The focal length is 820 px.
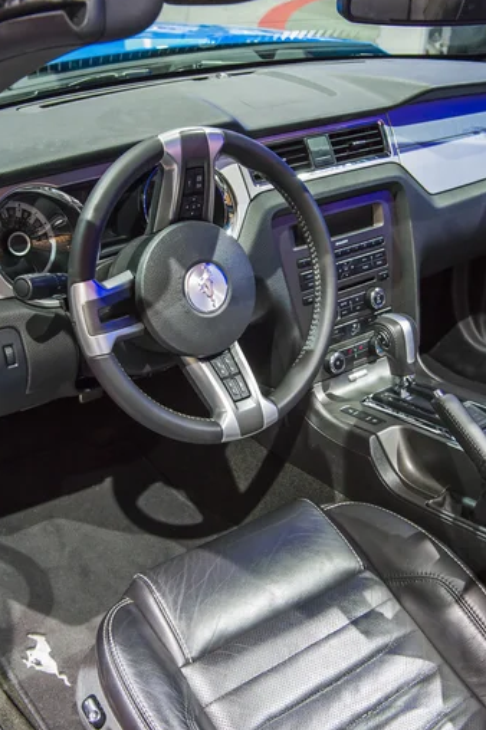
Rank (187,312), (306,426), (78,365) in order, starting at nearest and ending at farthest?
(187,312) → (78,365) → (306,426)

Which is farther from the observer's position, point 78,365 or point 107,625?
point 78,365

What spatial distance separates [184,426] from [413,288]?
1.09 m

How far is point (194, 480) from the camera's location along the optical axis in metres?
2.47

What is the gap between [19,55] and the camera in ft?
2.20

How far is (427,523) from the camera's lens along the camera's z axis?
1.77 meters

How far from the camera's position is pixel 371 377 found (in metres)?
2.22

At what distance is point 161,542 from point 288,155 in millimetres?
1134

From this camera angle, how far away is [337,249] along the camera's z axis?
2081 millimetres

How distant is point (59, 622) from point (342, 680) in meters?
0.95

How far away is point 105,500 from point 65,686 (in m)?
0.62

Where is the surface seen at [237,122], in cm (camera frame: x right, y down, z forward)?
(-1, -56, 189)

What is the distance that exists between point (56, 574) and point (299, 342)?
0.92 meters

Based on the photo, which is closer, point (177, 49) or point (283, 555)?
point (283, 555)

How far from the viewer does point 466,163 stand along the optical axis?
2368 millimetres

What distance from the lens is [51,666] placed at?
1.98 meters

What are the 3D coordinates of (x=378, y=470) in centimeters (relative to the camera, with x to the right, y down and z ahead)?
(31, 24, 189)

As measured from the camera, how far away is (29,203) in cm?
163

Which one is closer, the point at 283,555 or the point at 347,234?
the point at 283,555

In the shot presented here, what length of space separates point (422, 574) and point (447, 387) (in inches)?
31.3

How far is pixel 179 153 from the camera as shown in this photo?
53.3 inches

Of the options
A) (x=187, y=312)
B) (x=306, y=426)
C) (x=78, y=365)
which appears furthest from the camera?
(x=306, y=426)

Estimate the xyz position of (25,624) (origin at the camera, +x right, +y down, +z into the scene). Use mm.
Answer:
(-561, 668, 2084)
